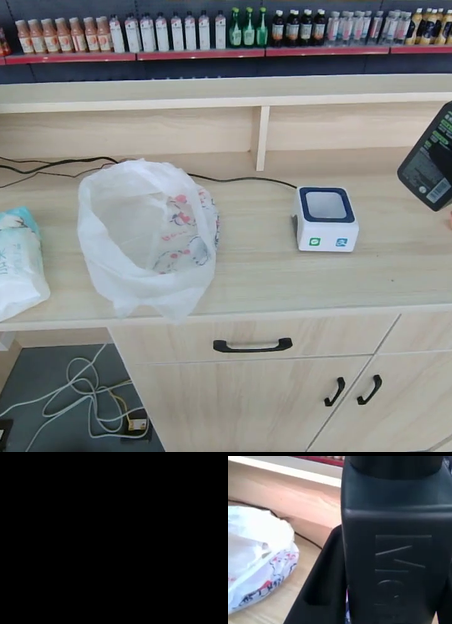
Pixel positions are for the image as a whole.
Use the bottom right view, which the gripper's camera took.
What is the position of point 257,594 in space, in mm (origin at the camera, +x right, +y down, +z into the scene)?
(-125, 85, 399)

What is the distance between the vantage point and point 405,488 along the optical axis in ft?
0.226

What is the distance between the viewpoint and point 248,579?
15.46 inches

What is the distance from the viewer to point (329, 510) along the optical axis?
70.4cm

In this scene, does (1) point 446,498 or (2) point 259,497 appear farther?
(2) point 259,497

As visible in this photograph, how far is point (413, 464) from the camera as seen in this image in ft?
0.223

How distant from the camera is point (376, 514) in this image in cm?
6.6

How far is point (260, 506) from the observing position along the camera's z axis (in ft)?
2.772

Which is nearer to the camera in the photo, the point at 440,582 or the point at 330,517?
the point at 440,582

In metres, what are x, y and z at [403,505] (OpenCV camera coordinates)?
(0.017, -0.009, 0.065)

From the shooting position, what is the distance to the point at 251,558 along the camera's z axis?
1.671ft

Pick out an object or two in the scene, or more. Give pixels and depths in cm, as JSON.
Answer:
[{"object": "dark bottle", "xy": [399, 533], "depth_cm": 6.8}]

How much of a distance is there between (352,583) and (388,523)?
0.092 ft

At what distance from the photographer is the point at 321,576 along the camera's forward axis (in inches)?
3.64

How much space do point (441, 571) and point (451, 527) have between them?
18 mm

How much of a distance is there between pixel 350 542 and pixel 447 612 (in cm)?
4.4

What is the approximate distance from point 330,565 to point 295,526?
2.033 feet

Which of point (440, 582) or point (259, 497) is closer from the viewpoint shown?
point (440, 582)
